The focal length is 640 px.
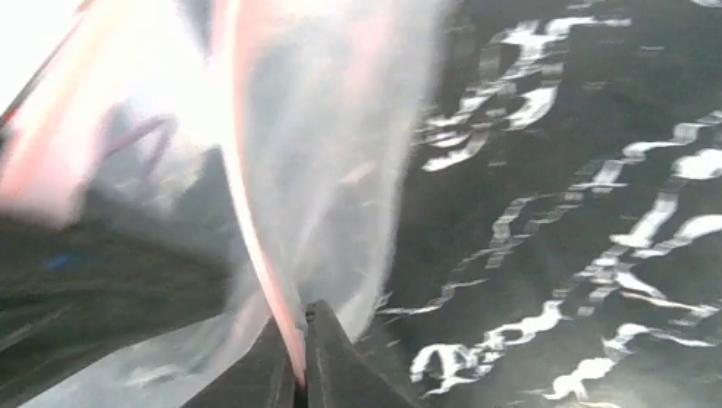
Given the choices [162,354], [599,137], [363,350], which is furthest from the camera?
[363,350]

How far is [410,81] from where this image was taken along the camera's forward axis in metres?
0.395

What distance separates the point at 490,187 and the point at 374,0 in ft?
0.470

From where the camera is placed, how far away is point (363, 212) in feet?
1.278

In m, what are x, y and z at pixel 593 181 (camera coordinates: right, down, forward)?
(0.119, -0.011, 0.337)

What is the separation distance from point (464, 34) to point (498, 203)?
103mm

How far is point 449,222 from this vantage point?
0.371 metres

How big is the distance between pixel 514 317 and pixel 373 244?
94mm

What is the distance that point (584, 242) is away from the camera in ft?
1.097

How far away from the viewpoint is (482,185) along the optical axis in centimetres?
36.5

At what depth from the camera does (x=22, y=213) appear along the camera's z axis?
0.099 metres

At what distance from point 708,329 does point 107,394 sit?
28.6cm

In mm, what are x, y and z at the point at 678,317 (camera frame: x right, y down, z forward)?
(150, 54, 310)

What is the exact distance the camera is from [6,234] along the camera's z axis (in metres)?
0.095

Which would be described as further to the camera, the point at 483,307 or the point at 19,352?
the point at 483,307

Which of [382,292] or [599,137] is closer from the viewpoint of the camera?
[599,137]

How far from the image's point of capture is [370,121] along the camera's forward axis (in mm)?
398

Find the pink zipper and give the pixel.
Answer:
(242,198)
